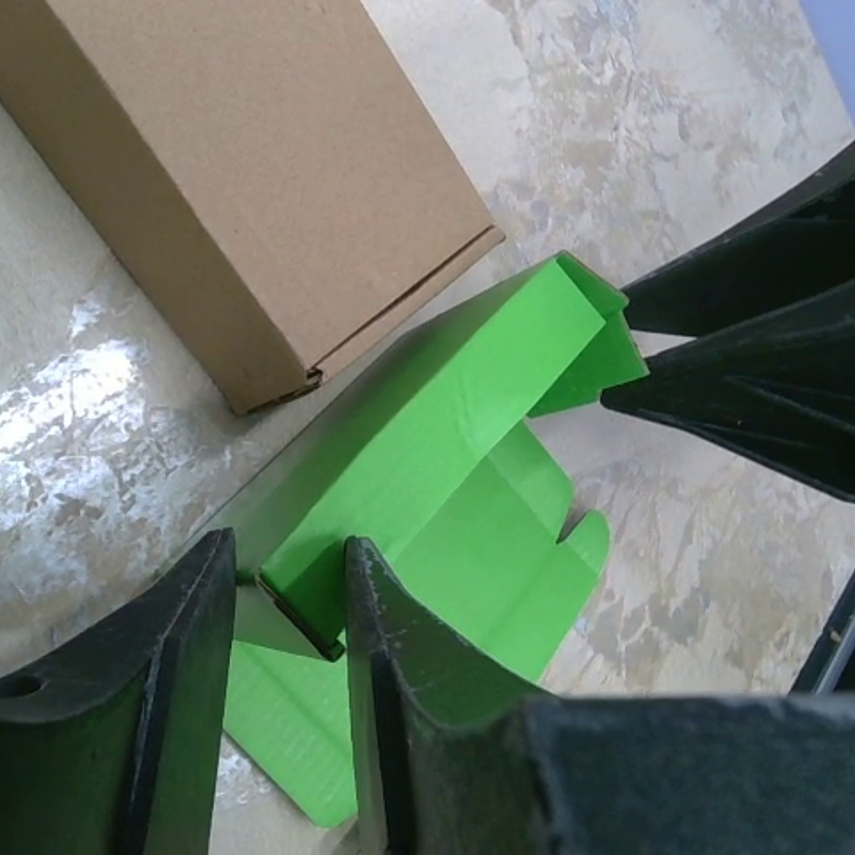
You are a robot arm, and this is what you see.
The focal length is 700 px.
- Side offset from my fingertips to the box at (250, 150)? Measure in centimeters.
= left 1.1
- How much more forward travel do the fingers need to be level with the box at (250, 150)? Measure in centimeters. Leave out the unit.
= 9.5
